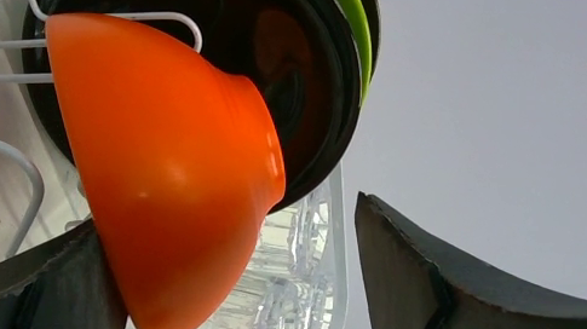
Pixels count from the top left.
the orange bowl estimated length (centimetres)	8.4
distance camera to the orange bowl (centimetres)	11.6
